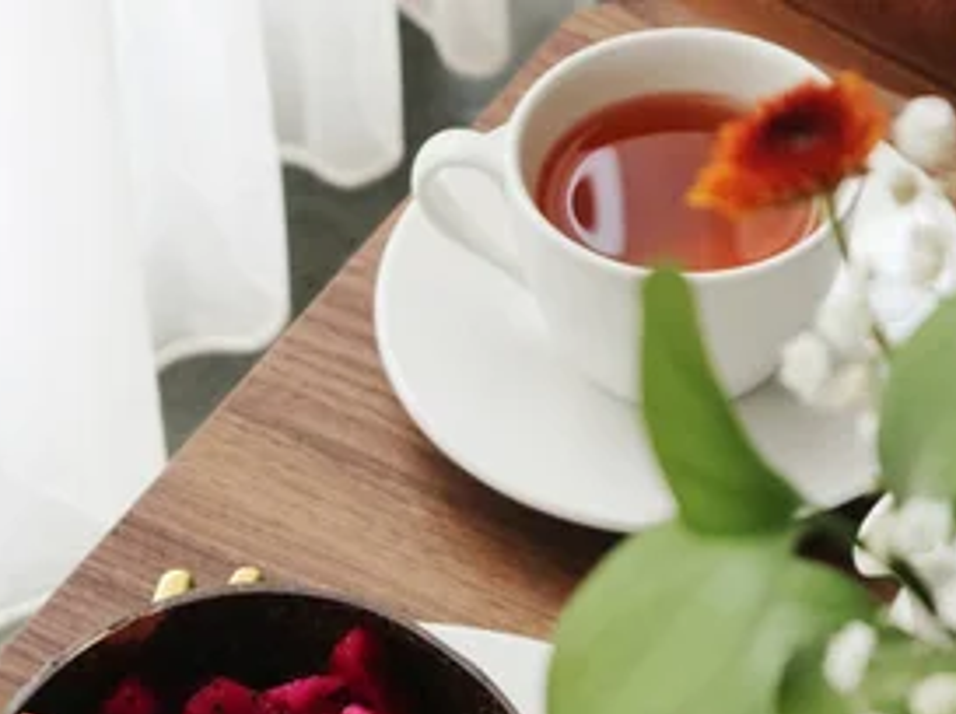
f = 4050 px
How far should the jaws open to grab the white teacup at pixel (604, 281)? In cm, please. 8.7cm wide.
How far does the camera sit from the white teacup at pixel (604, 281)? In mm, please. Roughly 961mm.
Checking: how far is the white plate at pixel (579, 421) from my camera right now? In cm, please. I'd estimate 100.6cm.
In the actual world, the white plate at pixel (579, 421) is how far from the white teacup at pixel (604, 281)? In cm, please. Straight line: 5.4cm.
